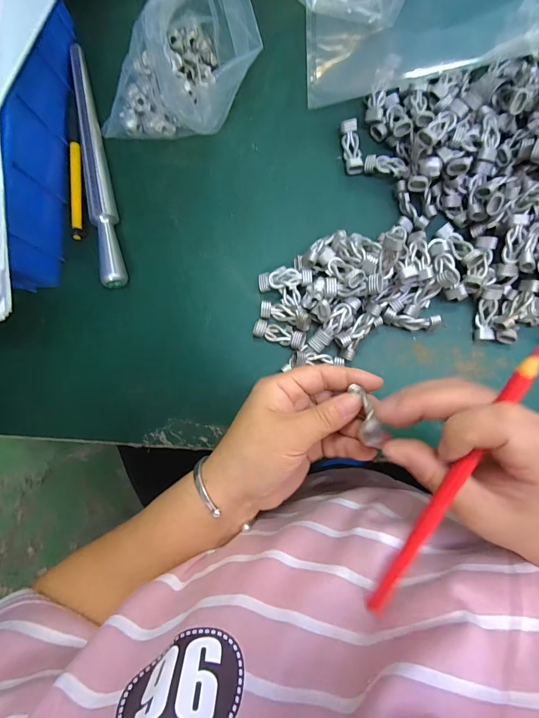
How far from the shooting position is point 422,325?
296 millimetres

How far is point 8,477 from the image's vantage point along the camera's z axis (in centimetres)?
115.4

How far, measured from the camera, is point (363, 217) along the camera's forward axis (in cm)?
31.3

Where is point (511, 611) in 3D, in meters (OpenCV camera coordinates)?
(0.128, 0.134, 0.189)

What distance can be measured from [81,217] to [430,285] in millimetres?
317

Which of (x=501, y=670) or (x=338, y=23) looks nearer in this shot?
(x=501, y=670)

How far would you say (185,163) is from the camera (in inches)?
13.08

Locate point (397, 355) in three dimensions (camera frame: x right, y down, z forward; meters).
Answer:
(0.110, -0.003, 0.307)

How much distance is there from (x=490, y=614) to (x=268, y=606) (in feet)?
0.388

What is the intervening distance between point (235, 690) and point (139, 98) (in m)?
0.427

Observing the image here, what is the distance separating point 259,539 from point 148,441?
14.2 centimetres

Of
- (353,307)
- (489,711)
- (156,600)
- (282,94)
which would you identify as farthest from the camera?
(282,94)

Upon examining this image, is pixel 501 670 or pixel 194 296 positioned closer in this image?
pixel 501 670

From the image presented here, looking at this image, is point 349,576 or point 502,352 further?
point 502,352

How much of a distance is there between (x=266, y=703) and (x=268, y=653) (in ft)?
0.059

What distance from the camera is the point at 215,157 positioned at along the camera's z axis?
12.95 inches

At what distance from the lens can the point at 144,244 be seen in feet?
1.082

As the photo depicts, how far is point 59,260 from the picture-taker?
32.9cm

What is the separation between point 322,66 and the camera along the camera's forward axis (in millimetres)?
326

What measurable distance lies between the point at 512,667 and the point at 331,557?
9.6cm

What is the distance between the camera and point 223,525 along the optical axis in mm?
238

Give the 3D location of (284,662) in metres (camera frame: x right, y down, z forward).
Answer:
(0.007, 0.142, 0.166)

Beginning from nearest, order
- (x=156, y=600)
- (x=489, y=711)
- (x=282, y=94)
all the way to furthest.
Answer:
1. (x=489, y=711)
2. (x=156, y=600)
3. (x=282, y=94)
